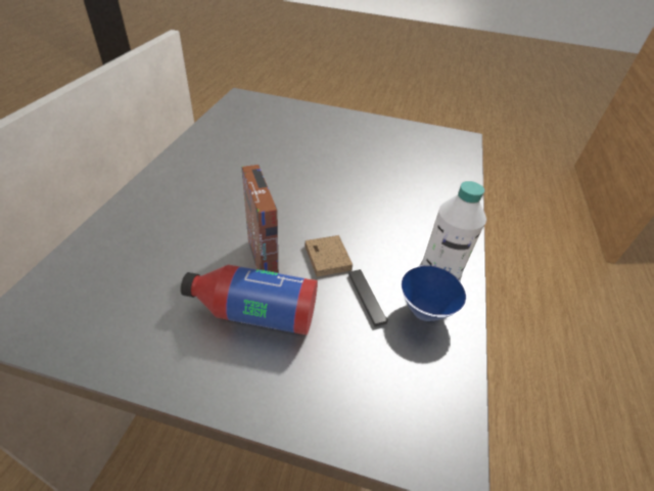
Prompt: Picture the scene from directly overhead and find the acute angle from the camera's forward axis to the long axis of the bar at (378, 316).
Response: 23 degrees.

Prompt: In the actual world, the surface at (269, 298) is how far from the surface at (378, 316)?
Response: 148 mm.

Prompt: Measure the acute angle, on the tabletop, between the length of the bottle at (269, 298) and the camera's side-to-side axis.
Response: 10 degrees.

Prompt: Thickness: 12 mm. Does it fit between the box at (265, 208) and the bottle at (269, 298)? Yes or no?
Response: No.

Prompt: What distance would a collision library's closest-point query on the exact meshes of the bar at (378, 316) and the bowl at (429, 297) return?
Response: 31 mm.

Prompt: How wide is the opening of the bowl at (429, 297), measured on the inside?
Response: 82 mm.

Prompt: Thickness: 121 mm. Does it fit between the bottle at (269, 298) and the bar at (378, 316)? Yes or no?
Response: No.

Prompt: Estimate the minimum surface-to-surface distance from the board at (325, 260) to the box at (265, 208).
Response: 55 mm.

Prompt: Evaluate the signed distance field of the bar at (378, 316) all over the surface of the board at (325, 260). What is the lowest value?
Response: 8 mm.

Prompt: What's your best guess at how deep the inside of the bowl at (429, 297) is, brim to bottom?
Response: 40 mm.

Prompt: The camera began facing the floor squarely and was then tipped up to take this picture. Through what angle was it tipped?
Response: 46 degrees.

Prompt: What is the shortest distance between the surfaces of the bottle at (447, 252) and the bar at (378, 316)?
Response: 96 mm.

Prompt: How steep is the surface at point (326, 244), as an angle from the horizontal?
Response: 0 degrees.

